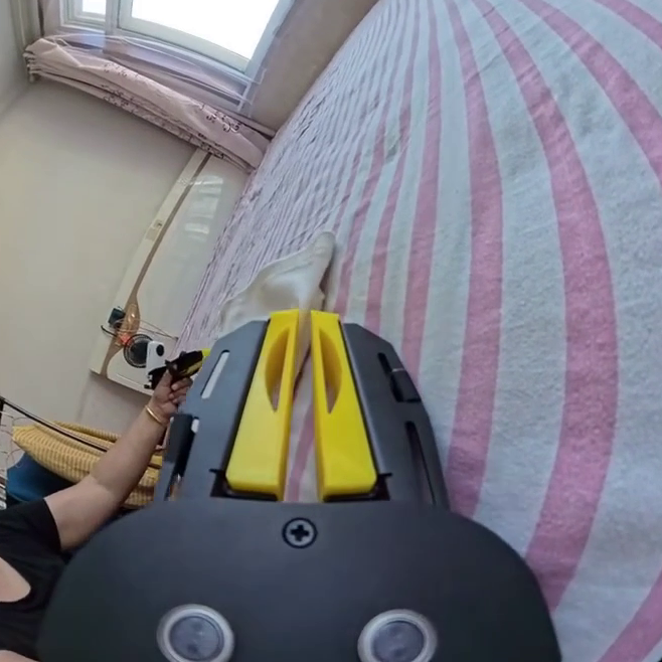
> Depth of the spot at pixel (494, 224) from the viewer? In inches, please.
4.6 inches
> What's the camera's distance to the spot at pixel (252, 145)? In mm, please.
2237 millimeters
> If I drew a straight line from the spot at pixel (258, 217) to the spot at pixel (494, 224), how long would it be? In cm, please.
117.2 centimeters
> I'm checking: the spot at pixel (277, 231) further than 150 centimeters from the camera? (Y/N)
N
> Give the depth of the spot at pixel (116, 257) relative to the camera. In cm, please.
196.1 centimeters
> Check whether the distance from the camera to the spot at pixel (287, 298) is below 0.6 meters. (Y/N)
Y
